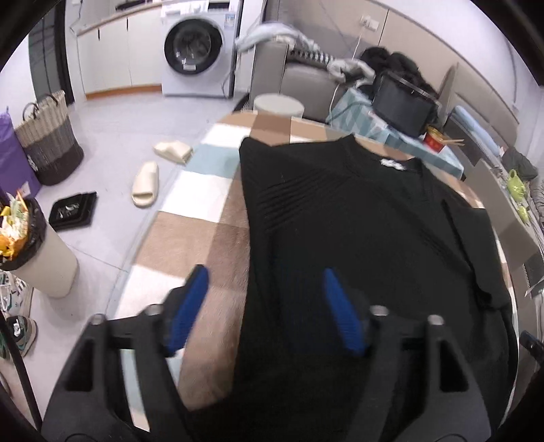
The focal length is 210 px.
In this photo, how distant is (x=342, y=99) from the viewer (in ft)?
3.700

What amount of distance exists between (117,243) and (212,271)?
69.5 centimetres

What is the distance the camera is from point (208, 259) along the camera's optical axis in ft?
0.545

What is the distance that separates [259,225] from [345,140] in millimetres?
214

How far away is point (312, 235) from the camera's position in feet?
0.599

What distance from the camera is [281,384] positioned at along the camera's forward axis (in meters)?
0.102

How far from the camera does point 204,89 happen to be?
1437mm

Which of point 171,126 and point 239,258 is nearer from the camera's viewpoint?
point 239,258

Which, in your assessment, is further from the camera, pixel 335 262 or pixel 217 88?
pixel 217 88

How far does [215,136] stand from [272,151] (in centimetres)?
10.1

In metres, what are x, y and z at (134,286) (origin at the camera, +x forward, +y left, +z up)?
(0.138, 0.104, -0.058)

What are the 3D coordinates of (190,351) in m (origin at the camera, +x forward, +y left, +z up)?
(0.117, 0.051, -0.096)

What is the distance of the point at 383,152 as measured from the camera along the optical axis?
0.330 meters

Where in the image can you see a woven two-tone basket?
(51,143)

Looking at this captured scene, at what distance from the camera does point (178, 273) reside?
153 mm

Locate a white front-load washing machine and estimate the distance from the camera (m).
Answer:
(197, 51), 1.203 m

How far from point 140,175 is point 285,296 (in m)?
0.893

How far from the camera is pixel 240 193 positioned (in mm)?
217

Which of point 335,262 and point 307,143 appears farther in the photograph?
point 307,143
